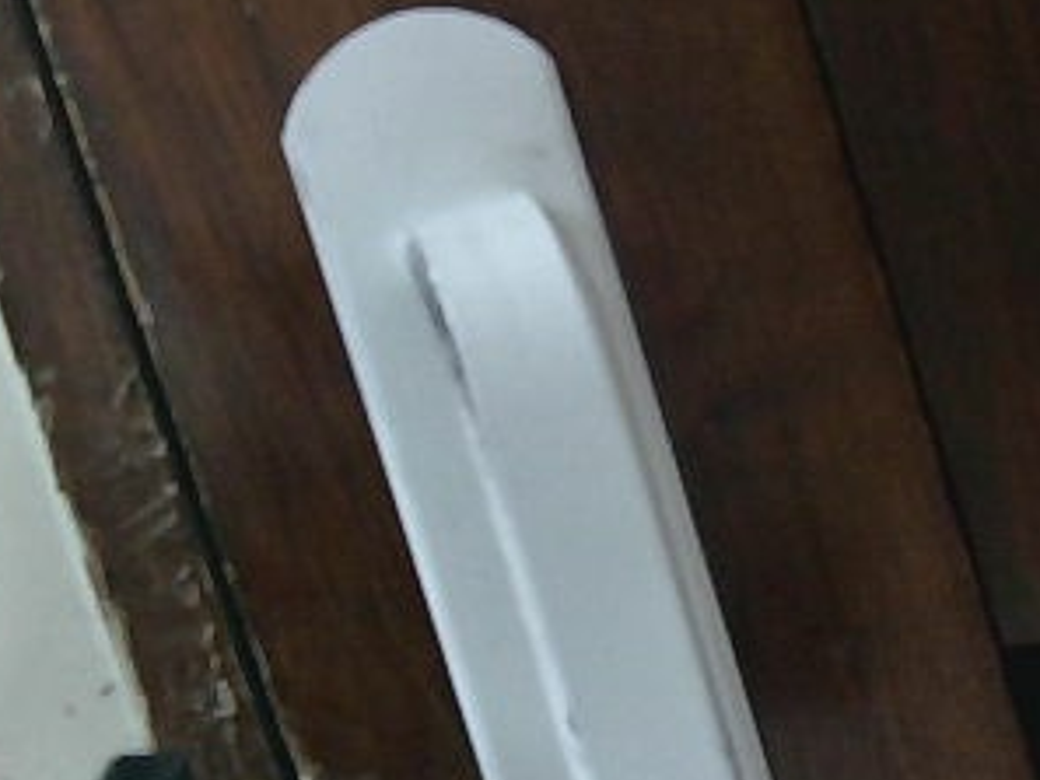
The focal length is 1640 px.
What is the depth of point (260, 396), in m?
0.174
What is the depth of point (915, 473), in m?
0.185
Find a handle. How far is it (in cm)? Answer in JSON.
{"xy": [432, 148], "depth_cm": 16.6}
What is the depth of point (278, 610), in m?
0.175
